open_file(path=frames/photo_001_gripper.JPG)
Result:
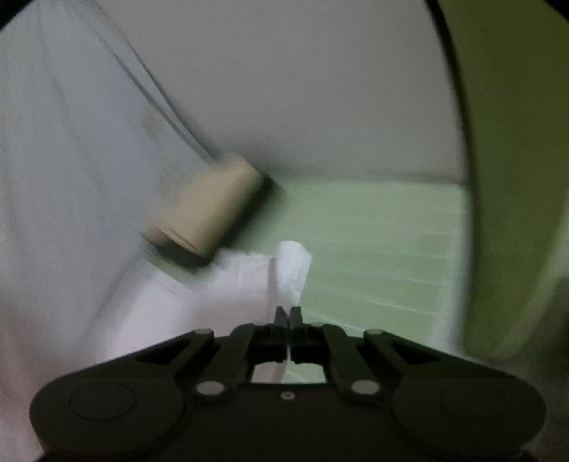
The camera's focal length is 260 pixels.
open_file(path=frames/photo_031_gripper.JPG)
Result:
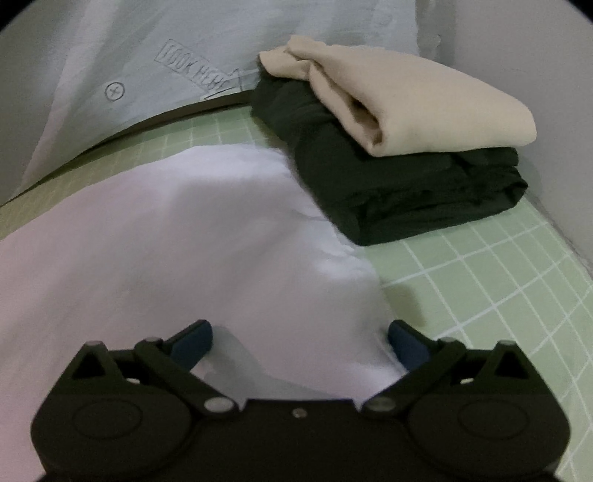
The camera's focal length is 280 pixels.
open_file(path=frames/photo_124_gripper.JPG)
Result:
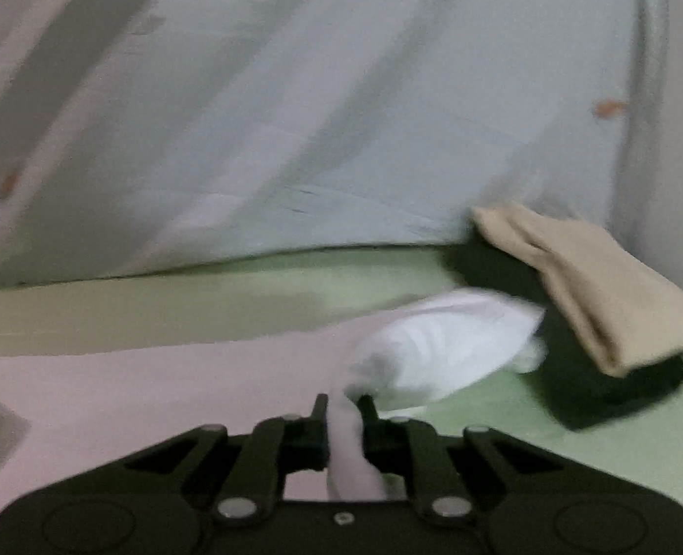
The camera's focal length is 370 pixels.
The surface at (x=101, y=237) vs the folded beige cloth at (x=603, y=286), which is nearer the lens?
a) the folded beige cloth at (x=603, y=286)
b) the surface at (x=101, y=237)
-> a
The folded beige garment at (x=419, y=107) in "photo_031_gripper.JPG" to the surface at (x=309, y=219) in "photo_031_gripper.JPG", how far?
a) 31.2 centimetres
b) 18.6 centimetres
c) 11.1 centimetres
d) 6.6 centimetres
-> c
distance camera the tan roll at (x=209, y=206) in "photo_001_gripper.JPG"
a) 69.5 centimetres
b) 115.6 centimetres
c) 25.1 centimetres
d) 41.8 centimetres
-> d
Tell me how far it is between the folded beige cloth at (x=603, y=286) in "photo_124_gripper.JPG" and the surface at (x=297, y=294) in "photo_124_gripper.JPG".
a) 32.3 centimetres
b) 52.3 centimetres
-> a
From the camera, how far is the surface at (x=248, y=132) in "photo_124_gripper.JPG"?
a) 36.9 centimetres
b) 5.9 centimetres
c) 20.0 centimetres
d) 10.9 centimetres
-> a
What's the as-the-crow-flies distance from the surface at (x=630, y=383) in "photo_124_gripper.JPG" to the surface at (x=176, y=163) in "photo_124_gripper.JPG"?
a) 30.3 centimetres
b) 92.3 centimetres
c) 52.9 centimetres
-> c
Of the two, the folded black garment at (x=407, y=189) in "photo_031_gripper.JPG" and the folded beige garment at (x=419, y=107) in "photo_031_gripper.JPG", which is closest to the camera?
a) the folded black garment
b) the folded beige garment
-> b
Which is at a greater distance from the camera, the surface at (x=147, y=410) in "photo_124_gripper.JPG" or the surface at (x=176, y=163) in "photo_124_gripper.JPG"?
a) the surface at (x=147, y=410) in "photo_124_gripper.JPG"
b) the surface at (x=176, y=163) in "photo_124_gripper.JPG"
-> b
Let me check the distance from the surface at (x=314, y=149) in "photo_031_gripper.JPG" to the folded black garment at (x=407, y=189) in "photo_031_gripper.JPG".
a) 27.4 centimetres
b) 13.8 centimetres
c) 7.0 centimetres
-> c
